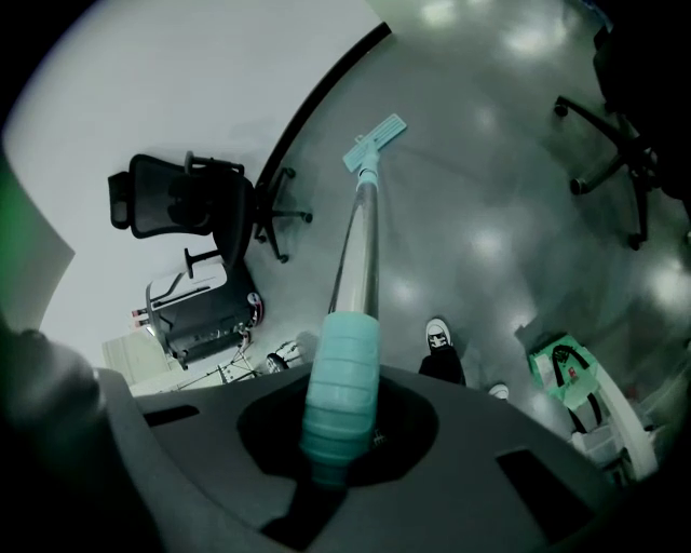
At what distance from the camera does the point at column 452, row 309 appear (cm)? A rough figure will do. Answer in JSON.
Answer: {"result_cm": 64}
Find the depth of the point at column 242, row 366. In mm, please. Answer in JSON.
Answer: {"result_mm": 2122}
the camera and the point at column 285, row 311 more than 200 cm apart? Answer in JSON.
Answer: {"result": false}
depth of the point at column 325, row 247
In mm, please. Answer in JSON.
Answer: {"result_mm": 977}
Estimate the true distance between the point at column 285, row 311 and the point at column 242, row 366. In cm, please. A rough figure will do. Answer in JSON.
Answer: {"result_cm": 173}
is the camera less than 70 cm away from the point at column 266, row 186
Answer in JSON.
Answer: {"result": false}
